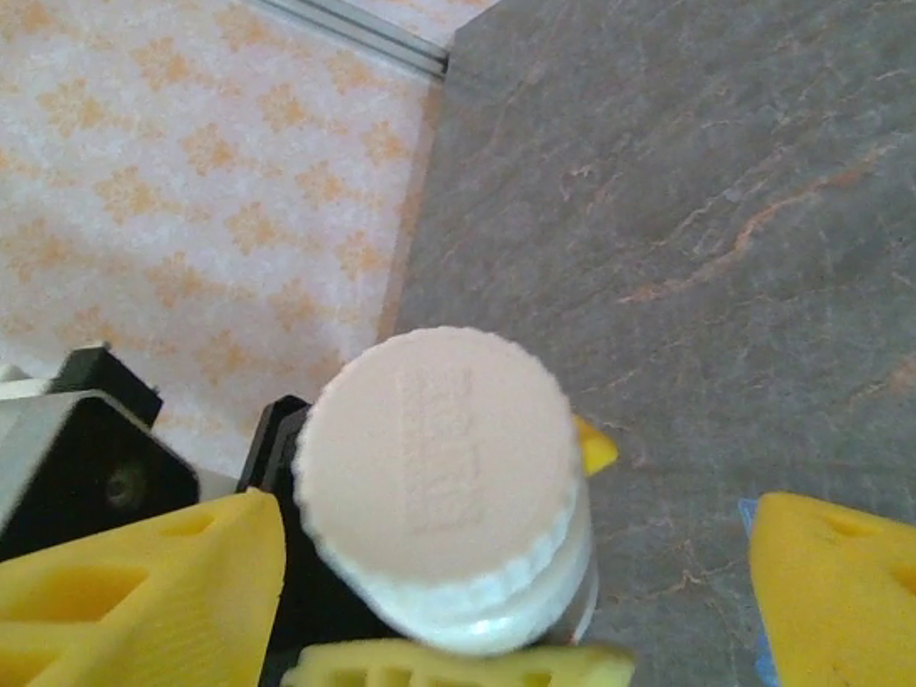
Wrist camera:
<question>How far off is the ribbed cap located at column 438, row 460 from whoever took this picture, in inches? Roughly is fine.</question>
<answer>4</answer>
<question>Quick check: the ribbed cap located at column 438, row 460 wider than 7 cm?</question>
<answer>Nope</answer>
